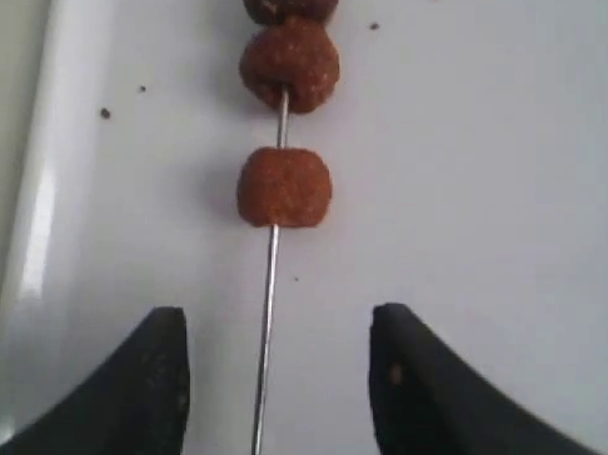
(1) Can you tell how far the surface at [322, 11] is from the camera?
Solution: 16.3 cm.
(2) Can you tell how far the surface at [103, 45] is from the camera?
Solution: 20.3 cm.
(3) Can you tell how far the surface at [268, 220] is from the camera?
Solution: 15.4 cm.
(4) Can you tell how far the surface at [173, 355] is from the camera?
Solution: 10.4 cm.
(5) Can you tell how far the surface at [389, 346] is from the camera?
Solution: 10.5 cm.
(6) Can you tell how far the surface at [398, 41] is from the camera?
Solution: 17.5 cm.
